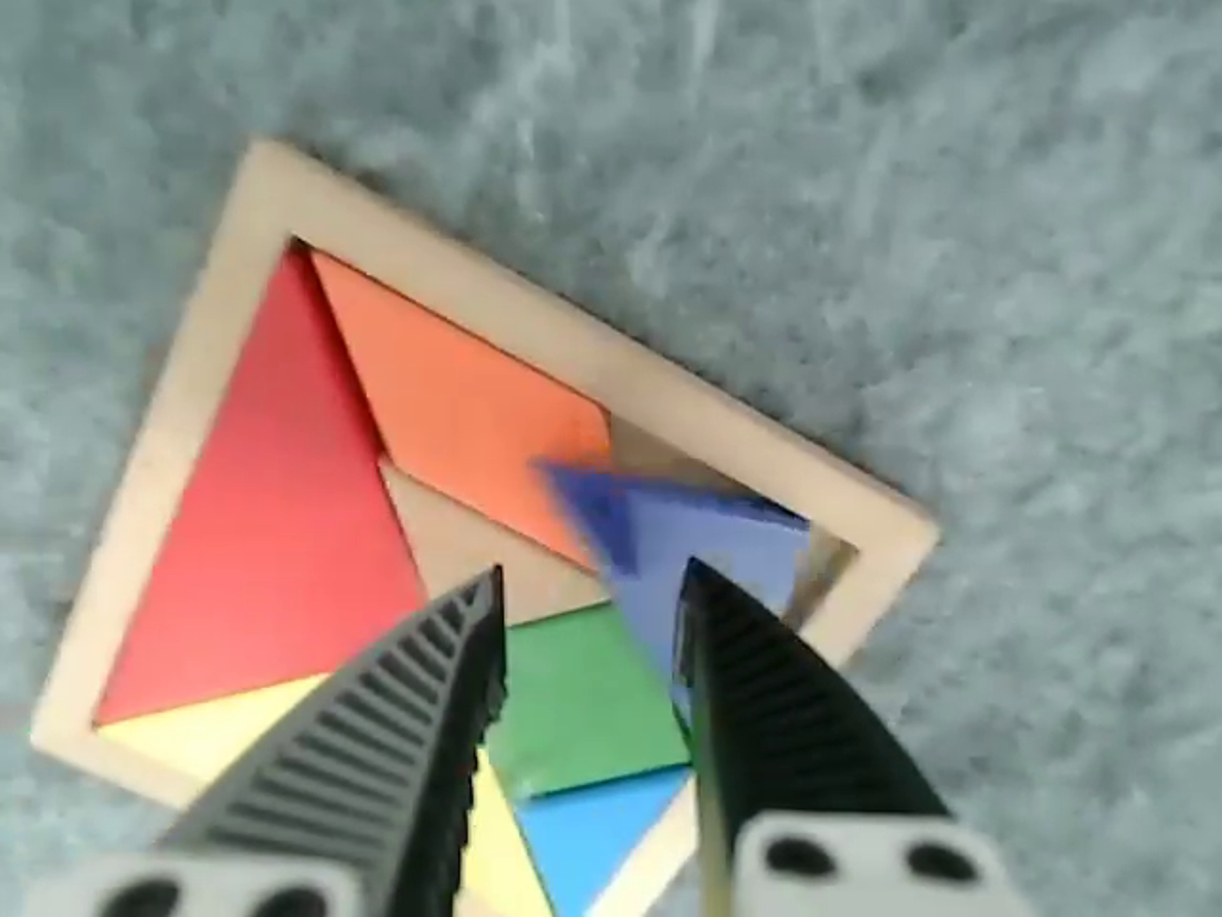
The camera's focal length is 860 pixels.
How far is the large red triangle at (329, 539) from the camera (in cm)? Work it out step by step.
True size ≈ 3.9 cm
Edges: (189, 481), (417, 575)
Size in pixels = √((417 - 189)² + (575 - 481)²) = 247 px
Depth = focal length · true size / size in pixels = 860 · 3.9 / 247 = 13.6 cm
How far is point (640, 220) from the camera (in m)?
0.132
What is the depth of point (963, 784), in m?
0.171
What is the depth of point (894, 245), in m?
0.133
